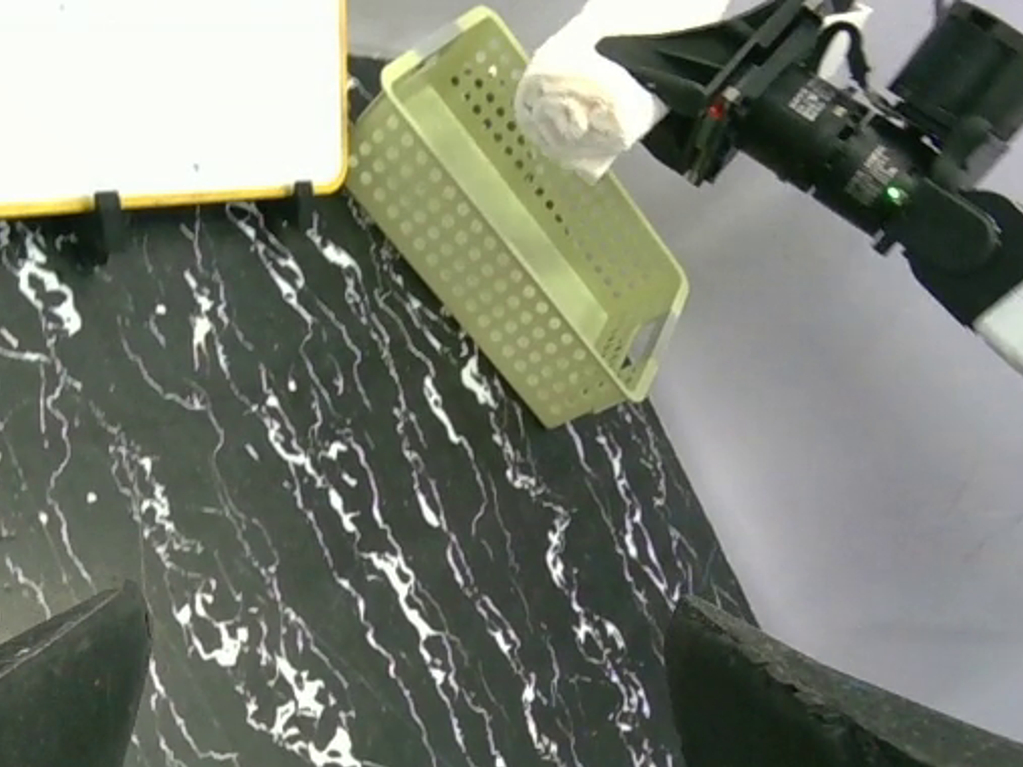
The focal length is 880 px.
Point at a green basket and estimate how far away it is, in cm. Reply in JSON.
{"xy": [501, 273], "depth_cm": 62.1}
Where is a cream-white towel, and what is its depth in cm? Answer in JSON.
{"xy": [590, 112], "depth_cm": 51.7}
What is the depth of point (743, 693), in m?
0.110
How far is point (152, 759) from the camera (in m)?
0.404
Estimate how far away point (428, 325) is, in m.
0.648
